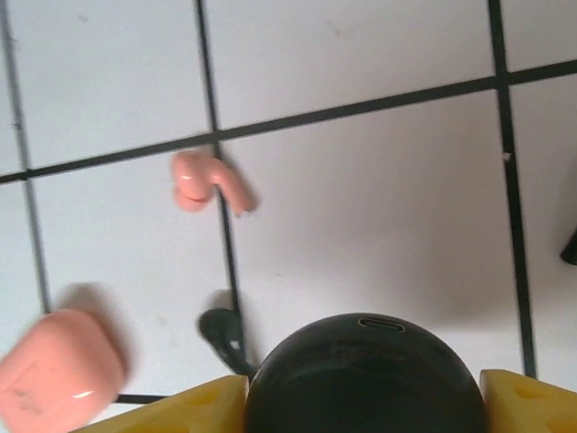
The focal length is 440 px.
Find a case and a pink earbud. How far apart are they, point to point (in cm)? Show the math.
Case: at (55, 378), depth ≈ 16.7 cm
Pink earbud: at (205, 181), depth ≈ 15.2 cm
Gap across the image ≈ 9.7 cm
Depth gap = 16.7 − 15.2 = 1.5 cm
Total distance = √(gap across the image² + depth gap²) = √(9.7² + 1.5²) = 9.8 cm
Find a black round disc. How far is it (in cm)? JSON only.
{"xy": [366, 411], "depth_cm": 7.4}
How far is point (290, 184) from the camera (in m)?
0.15
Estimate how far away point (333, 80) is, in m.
0.14
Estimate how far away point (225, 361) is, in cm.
15.3
